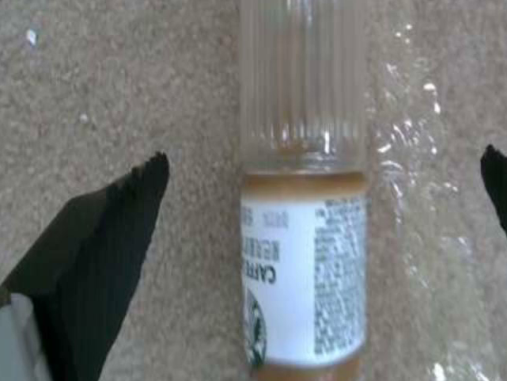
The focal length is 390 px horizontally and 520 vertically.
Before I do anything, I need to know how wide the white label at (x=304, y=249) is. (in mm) 48
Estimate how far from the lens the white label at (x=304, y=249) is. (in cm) 14.2
